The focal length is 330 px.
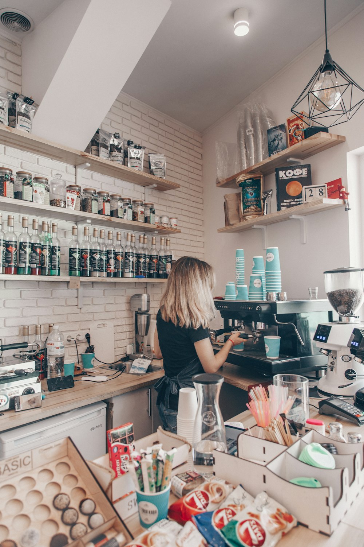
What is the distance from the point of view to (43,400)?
186 cm

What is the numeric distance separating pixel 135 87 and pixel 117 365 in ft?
8.15

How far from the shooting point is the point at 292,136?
8.09 feet

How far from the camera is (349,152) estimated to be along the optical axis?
7.49 feet

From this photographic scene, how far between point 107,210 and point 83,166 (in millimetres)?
403

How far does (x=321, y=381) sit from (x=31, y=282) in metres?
1.96

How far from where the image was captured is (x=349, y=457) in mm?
848

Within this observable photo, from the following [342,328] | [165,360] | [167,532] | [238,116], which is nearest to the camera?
[167,532]

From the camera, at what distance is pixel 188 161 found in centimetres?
370

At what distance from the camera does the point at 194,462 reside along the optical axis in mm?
928

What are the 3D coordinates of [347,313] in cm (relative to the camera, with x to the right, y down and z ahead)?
(86, 21, 171)

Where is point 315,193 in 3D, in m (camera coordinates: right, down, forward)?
(0.94, -0.56, 2.33)

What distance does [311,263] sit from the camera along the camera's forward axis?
8.41ft

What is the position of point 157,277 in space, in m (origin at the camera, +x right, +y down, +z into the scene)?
(-0.23, 0.04, 3.02)

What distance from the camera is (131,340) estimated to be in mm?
3008

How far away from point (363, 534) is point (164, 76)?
319 cm

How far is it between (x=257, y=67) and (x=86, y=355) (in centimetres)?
276

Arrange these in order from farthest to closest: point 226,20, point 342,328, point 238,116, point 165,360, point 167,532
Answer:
point 238,116
point 226,20
point 165,360
point 342,328
point 167,532

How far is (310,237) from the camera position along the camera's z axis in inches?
101

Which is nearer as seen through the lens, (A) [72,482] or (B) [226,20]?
(A) [72,482]

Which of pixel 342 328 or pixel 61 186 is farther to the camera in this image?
pixel 61 186

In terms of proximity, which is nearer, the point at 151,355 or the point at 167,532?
the point at 167,532

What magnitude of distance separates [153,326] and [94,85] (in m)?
1.92
